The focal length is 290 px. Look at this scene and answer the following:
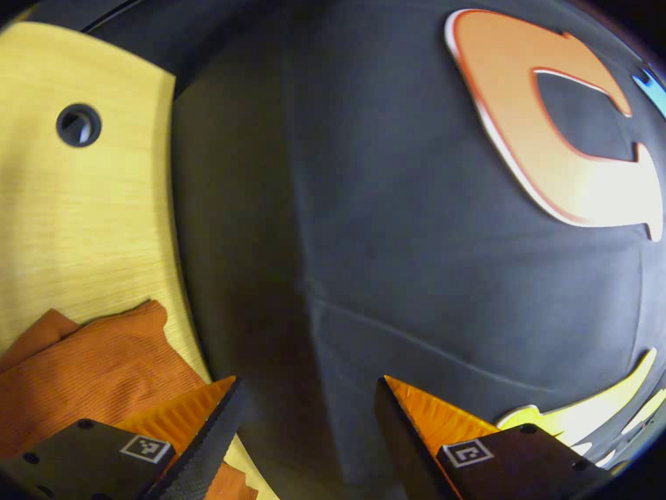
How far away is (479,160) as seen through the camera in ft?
0.496

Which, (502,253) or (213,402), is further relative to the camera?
(502,253)

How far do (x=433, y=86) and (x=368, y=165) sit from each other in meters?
0.079

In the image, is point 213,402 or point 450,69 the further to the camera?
point 450,69

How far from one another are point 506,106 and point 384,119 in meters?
0.090

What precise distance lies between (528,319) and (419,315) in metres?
0.089

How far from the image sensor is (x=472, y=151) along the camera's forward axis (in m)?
0.151

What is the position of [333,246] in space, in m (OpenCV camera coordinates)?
(0.000, -0.002, 0.173)

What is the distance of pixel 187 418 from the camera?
86mm

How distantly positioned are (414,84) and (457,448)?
210mm

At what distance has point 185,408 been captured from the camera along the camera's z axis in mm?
93

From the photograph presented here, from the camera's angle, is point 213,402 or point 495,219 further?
point 495,219

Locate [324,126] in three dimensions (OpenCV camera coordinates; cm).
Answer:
(-0.5, -8.7, 16.0)

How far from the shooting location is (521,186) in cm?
15.3

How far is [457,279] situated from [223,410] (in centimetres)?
15.5

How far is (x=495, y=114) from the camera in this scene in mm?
143

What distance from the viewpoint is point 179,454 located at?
0.060 meters

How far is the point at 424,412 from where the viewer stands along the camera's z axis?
100 millimetres

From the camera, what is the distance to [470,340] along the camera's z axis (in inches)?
6.70

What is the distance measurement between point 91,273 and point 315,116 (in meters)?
0.211

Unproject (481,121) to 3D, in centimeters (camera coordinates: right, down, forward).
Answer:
(9.8, -9.8, 14.9)
